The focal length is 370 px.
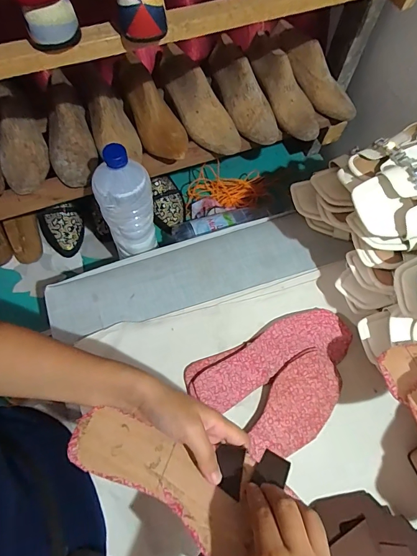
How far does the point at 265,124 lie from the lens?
62.9cm

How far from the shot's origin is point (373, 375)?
552 millimetres

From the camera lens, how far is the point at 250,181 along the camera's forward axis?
829 mm

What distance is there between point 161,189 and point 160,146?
176 millimetres

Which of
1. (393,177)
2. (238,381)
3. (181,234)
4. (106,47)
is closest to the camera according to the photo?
(106,47)

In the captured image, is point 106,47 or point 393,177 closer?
point 106,47

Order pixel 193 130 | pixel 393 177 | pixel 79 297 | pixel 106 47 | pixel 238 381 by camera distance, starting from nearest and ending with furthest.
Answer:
pixel 106 47 → pixel 393 177 → pixel 238 381 → pixel 79 297 → pixel 193 130

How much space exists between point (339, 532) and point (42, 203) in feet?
2.010

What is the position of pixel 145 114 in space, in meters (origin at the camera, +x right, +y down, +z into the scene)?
(-0.105, -0.274, 0.597)

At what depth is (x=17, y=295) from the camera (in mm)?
728

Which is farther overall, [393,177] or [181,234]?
[181,234]

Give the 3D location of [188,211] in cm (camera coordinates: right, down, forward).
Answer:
(-4.5, -15.2, 81.7)

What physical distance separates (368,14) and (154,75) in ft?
1.307

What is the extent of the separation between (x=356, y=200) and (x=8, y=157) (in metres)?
0.529

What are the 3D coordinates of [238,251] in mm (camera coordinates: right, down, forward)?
(52, -48, 626)

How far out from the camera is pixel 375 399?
0.539 meters

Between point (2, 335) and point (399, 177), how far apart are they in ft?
1.572

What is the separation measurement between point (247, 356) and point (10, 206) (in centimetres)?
43.4

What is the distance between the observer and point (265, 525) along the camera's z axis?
0.281 m

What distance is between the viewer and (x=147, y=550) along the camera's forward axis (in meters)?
0.454

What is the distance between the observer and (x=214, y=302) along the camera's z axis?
0.584m

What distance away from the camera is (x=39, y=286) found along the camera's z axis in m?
0.741

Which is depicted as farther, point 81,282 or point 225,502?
point 81,282
